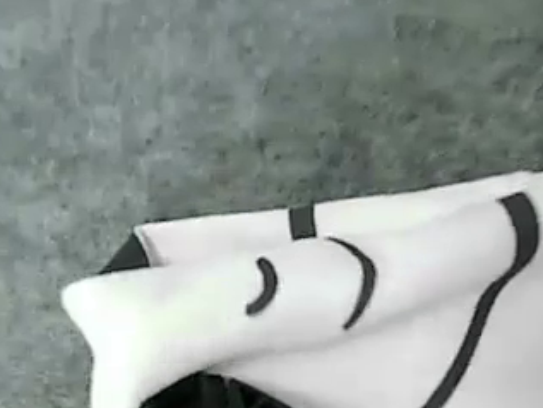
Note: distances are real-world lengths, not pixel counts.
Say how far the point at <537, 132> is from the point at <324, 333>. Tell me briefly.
~5.0 cm
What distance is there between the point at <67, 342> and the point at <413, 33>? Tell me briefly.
~8.3 cm
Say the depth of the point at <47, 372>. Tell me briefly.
Close to 14.5 cm.
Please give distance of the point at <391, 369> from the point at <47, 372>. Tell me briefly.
6.5 cm
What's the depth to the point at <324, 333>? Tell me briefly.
12.7 cm, roughly.
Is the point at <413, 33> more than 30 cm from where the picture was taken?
Nope
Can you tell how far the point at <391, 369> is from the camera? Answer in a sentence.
I'd estimate 13.3 cm.
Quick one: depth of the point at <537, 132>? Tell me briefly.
13.5 cm, roughly.
